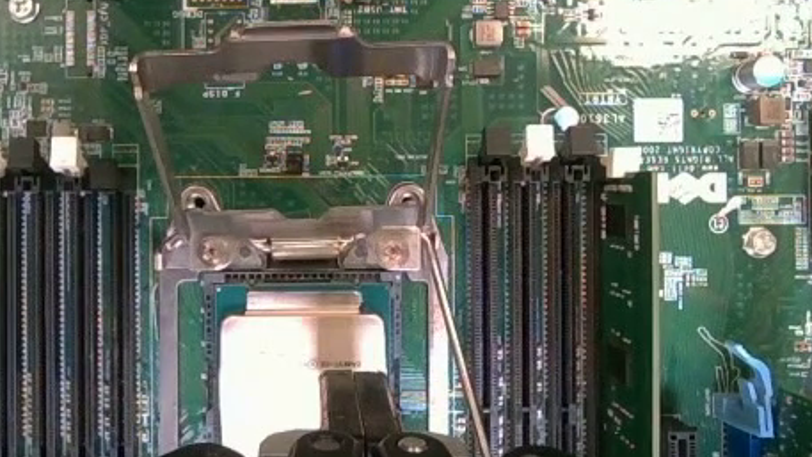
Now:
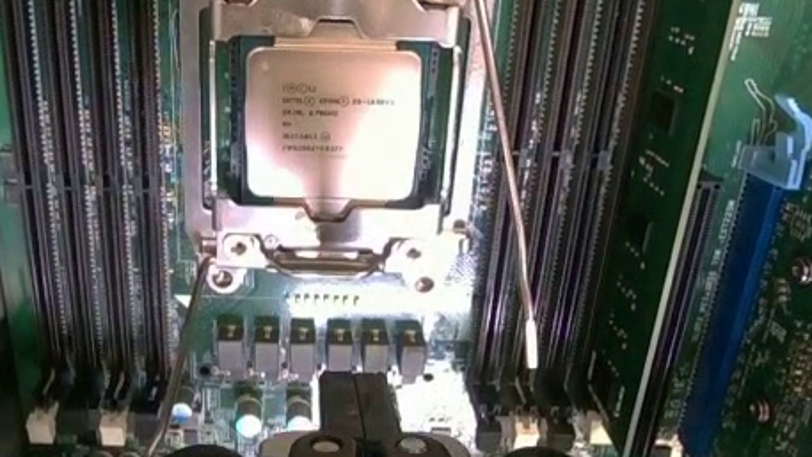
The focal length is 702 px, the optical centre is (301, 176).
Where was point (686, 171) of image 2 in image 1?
[648, 422]
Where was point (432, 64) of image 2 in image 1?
[396, 326]
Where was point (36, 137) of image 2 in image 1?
[17, 410]
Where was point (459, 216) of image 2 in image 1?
out of view
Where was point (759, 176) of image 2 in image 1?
[734, 425]
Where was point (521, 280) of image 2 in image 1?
out of view
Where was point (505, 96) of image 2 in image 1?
[468, 354]
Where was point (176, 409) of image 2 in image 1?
out of view
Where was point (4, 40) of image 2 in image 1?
out of view
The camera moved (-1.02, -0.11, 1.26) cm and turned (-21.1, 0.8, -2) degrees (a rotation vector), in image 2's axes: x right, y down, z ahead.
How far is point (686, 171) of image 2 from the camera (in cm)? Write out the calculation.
Match in image 1: (648, 422)
Lens distortion: small
Without the rotation = (648, 422) rotated by (21.1, -0.8, 2) degrees = (612, 164)
Parallax in x = 612 − 686 = -74 px
Pixels from centre = 612 − 301 = 311 px
Depth = (focal length × move right − pixels from centre × move ahead) / parallax = (702 × (-1.02) − 311 × 1.26) / (-74) = (-716.04 − 391.86) / (-74) = -1107.9 / (-74) = 15.0 cm
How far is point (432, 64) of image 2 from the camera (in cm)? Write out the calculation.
Match in image 1: (396, 326)
Lens distortion: small
Without the rotation = (396, 326) rotated by (21.1, -0.8, 2) degrees = (384, 67)
Parallax in x = 384 − 432 = -48 px
Pixels from centre = 384 − 301 = 83 px
Depth = (focal length × move right − pixels from centre × move ahead) / parallax = (702 × (-1.02) − 83 × 1.26) / (-48) = (-716.04 − 104.58) / (-48) = -820.62 / (-48) = 17.1 cm
